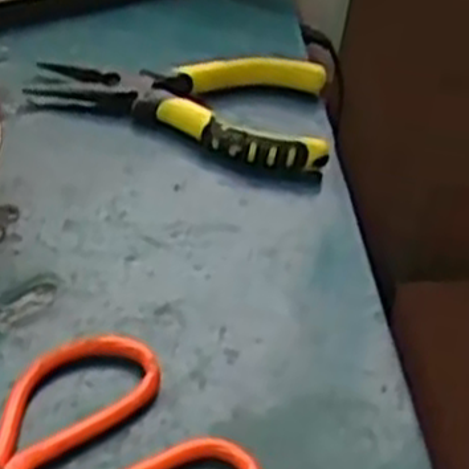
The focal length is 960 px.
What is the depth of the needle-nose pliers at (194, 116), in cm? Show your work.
Edge pixels: (24, 89), (322, 89)
True span parallel to the image plane: about 14.8 cm
Span in the image = 322 - 24 = 298 px
Depth = focal length * true span / span in the image = 960 * 14.8 / 298 = 47.7 cm
